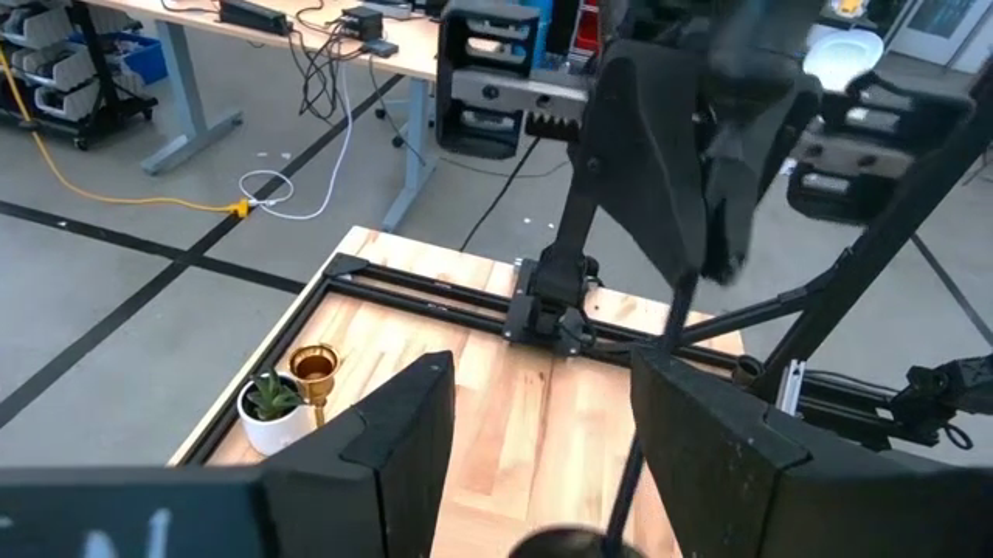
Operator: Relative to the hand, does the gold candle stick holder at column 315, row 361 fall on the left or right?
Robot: left
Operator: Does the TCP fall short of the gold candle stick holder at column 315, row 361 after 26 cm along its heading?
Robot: no
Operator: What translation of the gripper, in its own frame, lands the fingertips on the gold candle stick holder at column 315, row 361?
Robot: left: 13.3 cm / down: 10.6 cm / forward: 19.7 cm
